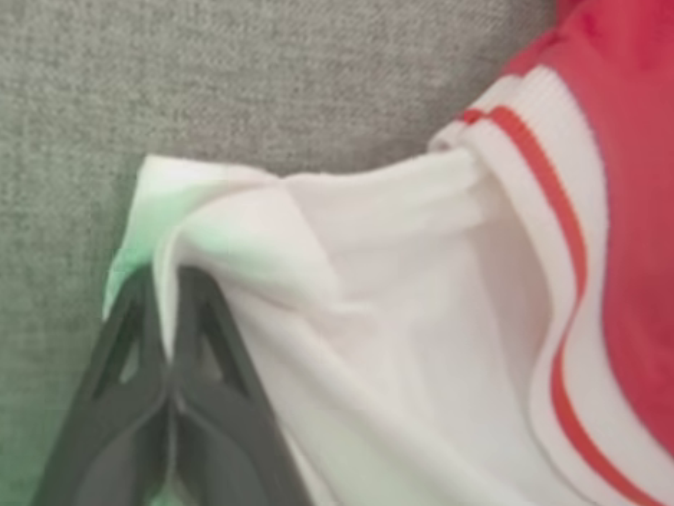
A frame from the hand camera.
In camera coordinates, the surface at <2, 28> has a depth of 8 centimetres.
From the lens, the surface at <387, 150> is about 11 centimetres away.
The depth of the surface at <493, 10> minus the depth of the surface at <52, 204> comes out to 4 centimetres.
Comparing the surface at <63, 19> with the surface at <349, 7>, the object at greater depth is the surface at <349, 7>.
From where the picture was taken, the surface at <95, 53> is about 9 centimetres away.
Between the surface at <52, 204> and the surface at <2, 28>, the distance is 2 centimetres.
